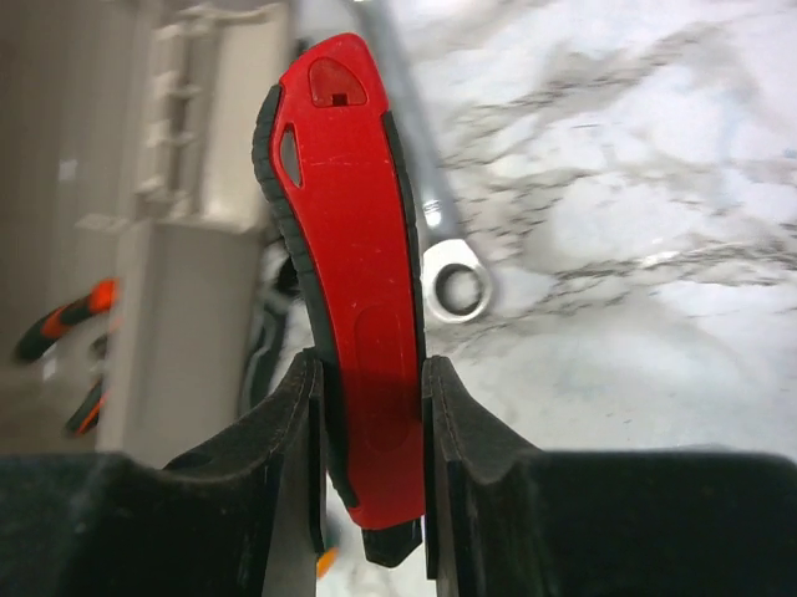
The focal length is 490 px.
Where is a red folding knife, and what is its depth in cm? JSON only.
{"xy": [328, 158], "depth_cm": 12.5}
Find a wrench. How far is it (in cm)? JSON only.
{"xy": [450, 255], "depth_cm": 26.2}
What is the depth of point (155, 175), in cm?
20.1
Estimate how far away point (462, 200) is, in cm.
26.4
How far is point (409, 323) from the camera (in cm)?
13.7
